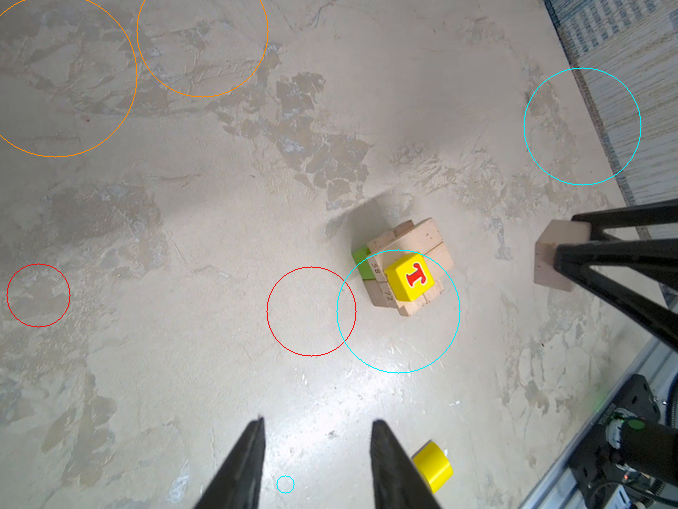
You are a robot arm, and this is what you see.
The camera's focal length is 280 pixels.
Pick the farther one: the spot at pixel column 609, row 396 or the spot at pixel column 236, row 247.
the spot at pixel column 609, row 396
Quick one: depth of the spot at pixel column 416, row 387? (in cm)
32.2 cm
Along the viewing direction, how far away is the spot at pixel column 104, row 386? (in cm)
21.0 cm
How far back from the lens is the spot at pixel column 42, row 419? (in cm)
19.3 cm
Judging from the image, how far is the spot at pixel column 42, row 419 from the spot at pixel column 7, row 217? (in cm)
14.2 cm
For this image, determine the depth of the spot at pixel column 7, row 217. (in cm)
19.4 cm
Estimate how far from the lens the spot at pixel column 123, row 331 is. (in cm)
21.8 cm
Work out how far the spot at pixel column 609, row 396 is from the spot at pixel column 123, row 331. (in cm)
62.3 cm
